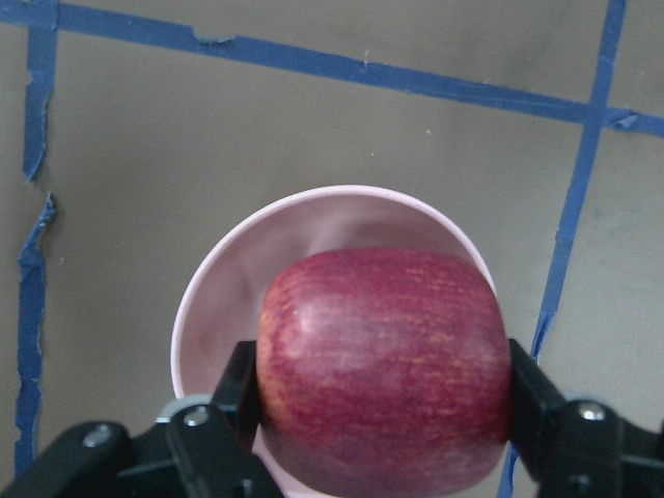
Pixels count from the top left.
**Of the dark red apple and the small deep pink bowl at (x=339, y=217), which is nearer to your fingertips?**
dark red apple

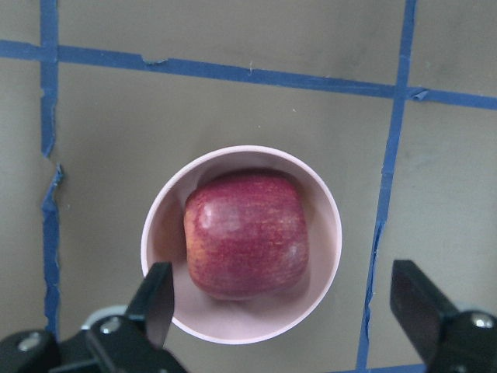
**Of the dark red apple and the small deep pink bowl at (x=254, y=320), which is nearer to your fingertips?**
dark red apple

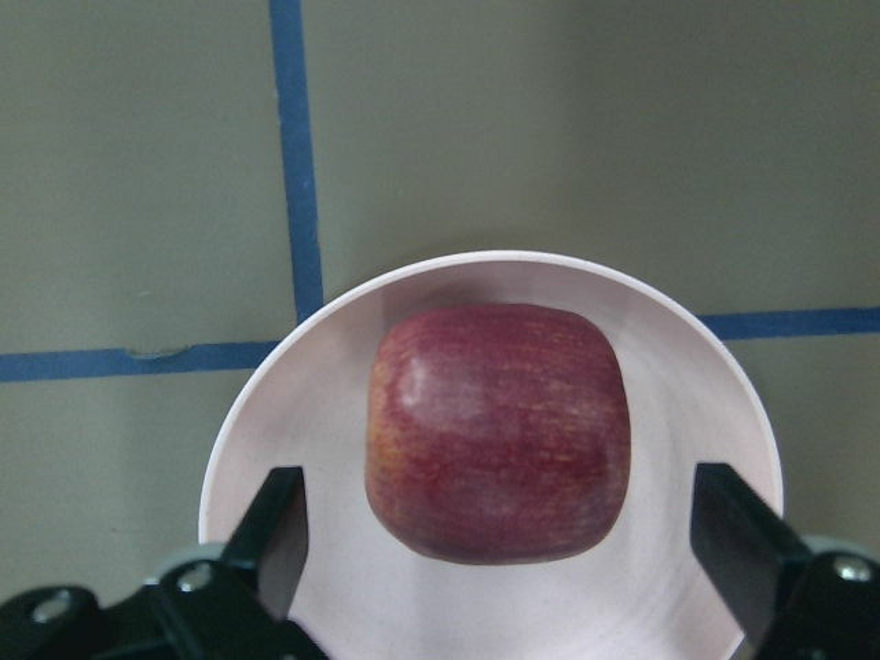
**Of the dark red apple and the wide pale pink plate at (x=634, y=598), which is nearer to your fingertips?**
dark red apple

